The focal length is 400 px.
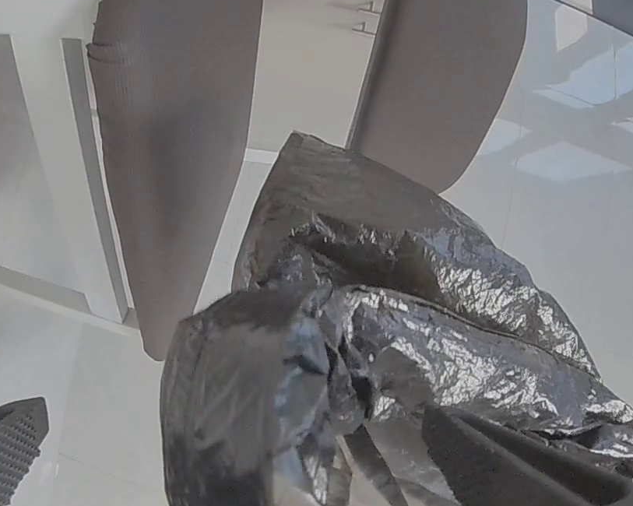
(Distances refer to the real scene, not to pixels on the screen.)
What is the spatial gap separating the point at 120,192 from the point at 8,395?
0.924 meters

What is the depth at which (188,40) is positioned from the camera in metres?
0.213

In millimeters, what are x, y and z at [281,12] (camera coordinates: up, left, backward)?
(519, 59, -779)

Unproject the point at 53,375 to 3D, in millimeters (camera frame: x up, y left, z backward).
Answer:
(-380, 747, -993)

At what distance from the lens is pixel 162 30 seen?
177 millimetres

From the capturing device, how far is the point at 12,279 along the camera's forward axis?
38.7 centimetres

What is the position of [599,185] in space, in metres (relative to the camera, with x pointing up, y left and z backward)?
(0.199, -0.951, -1.228)

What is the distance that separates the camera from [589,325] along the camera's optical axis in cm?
123.0

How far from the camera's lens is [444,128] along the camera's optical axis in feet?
1.908

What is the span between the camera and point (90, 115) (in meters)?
0.215

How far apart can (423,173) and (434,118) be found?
0.343 ft

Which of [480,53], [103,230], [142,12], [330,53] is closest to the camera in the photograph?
[142,12]

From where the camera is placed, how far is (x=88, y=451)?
1.134m

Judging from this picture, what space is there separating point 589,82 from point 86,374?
193.1 centimetres

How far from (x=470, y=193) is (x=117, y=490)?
1478mm

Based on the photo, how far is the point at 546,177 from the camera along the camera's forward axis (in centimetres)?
121.2

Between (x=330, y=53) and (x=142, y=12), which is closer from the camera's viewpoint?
(x=142, y=12)

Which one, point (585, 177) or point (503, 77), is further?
point (585, 177)

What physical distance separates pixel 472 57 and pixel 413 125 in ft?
0.423

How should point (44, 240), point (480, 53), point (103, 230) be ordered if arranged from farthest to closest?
point (44, 240), point (480, 53), point (103, 230)

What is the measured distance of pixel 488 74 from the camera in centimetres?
51.1

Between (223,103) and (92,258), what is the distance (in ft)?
0.604
